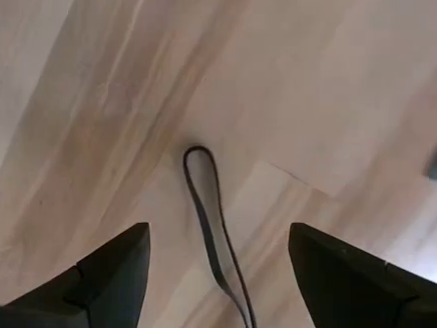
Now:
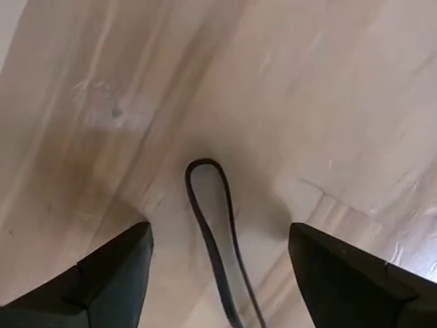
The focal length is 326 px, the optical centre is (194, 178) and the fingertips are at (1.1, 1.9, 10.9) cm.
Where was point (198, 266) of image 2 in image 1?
[192, 235]
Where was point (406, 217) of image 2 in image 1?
[359, 196]
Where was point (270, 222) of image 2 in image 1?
[249, 199]
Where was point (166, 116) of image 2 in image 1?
[169, 112]
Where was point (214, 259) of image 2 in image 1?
[206, 231]
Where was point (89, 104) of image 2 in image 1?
[109, 101]
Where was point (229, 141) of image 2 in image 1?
[217, 133]
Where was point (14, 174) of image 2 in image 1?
[46, 155]
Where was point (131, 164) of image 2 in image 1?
[140, 149]
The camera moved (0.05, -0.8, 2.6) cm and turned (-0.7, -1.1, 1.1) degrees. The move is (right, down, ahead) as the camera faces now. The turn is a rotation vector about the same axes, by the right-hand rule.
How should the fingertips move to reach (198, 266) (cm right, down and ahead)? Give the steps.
Same point in image 1: (192, 235)
Lens distortion: small
Corrected for the turn = (192, 235) rotated by (0.7, 1.1, -1.1) degrees = (199, 231)
Shift in y = 231 - 266 = -35 px
Pixels from centre = 231 - 178 = 53 px
Depth = (focal length * move down - pixels from centre * move ahead) / shift = (326 * (-0.8) - 53 * 2.6) / (-35) = (-260.8 - 137.8) / (-35) = -398.6 / (-35) = 11.4 cm
Right of the camera = (x - centre x) * depth / focal length = (198 - 194) * 11.4 / 326 = 0.1 cm
Down from the camera = (y - centre y) * depth / focal length = (266 - 178) * 11.4 / 326 = 3.1 cm
Offset = (right, down, depth) - fingertips = (0.1, 3.1, 11.4) - (1.1, 1.9, 10.9) = (-1.0, 1.2, 0.5) cm
Would closing now pinch that exact spot? maybe
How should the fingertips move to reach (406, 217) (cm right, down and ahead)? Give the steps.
Same point in image 1: (359, 196)
Lens distortion: small
Corrected for the turn = (359, 196) rotated by (0.7, 1.1, -1.1) degrees = (367, 189)
Shift in x = 367 - 406 = -39 px
Pixels from centre = 367 - 194 = 173 px
Depth = (focal length * move right - pixels from centre * move ahead) / shift = (326 * 0.05 - 173 * 2.6) / (-39) = (16.3 - 449.8) / (-39) = -433.5 / (-39) = 11.1 cm
Right of the camera = (x - centre x) * depth / focal length = (406 - 194) * 11.1 / 326 = 7.2 cm
Down from the camera = (y - centre y) * depth / focal length = (217 - 178) * 11.1 / 326 = 1.3 cm
Offset = (right, down, depth) - fingertips = (7.2, 1.3, 11.1) - (1.1, 1.9, 10.9) = (6.1, -0.6, 0.2) cm
Would closing now pinch that exact spot? no
